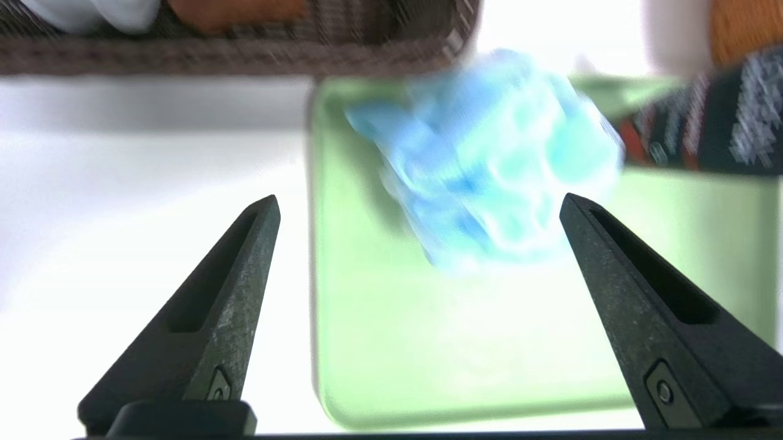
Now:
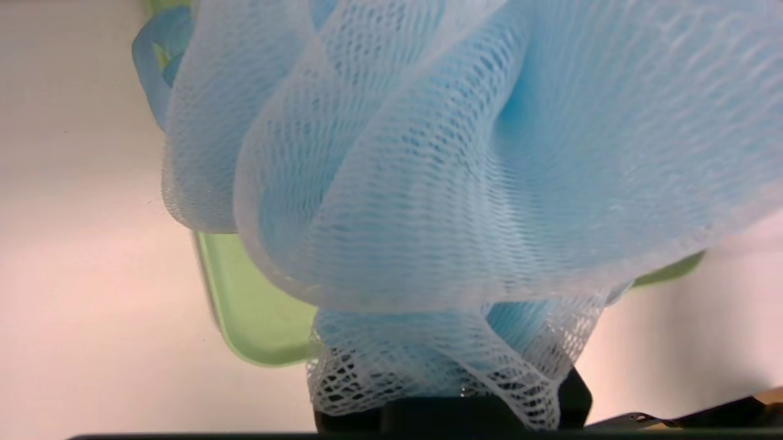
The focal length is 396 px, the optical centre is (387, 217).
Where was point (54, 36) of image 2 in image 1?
[252, 157]
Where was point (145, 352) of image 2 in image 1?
[255, 405]
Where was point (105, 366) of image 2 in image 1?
hidden
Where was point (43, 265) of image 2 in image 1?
hidden
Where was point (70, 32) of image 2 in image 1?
[263, 155]
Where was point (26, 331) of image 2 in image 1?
hidden
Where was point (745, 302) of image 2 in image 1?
out of view
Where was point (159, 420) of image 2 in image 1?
out of view
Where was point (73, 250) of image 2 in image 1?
hidden
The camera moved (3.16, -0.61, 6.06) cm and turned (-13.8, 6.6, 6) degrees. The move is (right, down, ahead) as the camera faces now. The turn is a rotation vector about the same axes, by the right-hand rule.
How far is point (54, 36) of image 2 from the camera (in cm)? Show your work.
In image 1: (252, 157)
Lens distortion: small
With the camera's turn undone = (252, 157) rotated by (13.8, -6.6, -6) degrees = (176, 67)
Disparity in x = 176 - 54 = 122 px
Pixels from centre = 176 - 387 = -211 px
Depth = (focal length × move right - pixels from centre × move ahead) / disparity = (396 × 3.16 - (-211) × 6.06) / 122 = (1251.36 - (-1278.66)) / 122 = 2530.02 / 122 = 20.7 cm
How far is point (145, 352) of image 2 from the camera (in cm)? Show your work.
In image 1: (255, 405)
Lens distortion: small
With the camera's turn undone = (255, 405) rotated by (13.8, -6.6, -6) degrees = (231, 318)
Disparity in x = 231 - 145 = 86 px
Pixels from centre = 231 - 387 = -156 px
Depth = (focal length × move right - pixels from centre × move ahead) / disparity = (396 × 3.16 - (-156) × 6.06) / 86 = (1251.36 - (-945.36)) / 86 = 2196.72 / 86 = 25.5 cm
